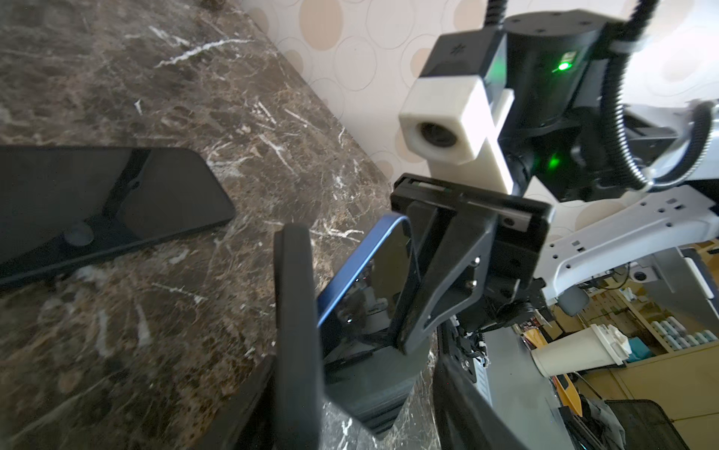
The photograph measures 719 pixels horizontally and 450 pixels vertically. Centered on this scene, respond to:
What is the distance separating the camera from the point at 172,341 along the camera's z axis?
15.4 centimetres

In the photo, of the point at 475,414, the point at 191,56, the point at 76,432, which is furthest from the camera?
the point at 191,56

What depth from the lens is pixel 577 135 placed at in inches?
7.44

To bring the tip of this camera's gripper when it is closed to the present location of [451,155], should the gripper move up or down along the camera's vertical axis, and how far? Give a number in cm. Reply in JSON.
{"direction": "up", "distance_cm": 8.1}

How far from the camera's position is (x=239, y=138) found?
298 millimetres

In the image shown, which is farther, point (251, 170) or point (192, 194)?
point (251, 170)

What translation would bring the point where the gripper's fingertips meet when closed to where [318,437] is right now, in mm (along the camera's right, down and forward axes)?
(-7, -10, -42)

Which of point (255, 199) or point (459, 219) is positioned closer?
point (459, 219)

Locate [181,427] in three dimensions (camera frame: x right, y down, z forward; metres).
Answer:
(-0.095, 0.103, 0.137)

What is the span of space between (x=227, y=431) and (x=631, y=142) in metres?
0.293

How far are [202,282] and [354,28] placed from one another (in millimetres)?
596

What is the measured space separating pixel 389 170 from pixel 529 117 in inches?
20.63

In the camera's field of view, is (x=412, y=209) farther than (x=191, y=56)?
No

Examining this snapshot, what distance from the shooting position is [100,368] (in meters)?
0.127

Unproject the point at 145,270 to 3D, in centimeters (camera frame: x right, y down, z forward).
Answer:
(-13.7, 2.8, 16.3)

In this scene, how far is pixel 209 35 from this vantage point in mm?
371

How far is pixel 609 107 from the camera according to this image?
0.545 ft

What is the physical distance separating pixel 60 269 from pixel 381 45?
62.5 cm

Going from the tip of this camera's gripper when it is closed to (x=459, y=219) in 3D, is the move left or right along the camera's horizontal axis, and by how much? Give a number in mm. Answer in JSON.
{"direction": "right", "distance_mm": 61}

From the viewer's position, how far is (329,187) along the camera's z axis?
38.7cm

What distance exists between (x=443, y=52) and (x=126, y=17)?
0.352m

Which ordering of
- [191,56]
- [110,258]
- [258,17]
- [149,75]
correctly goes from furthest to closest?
[258,17] > [191,56] > [149,75] > [110,258]

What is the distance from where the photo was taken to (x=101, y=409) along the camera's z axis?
12.1cm

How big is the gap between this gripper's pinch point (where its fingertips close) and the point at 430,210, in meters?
0.102

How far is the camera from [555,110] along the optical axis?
170 mm

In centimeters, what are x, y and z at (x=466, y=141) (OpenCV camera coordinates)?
(4.7, -3.3, 10.7)

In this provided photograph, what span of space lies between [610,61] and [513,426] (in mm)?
492
